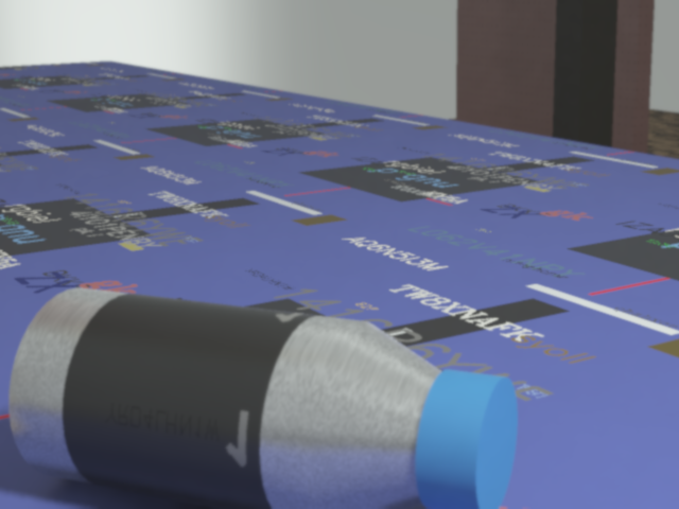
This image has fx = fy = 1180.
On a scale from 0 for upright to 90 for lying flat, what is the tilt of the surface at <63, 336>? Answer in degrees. About 48 deg.
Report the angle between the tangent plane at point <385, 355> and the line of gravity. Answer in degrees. About 63 deg.
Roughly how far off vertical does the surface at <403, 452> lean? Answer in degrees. About 7 deg.
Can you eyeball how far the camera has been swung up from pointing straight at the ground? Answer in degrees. About 76 deg.
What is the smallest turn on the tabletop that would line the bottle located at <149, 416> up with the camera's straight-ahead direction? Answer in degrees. About 65 deg.
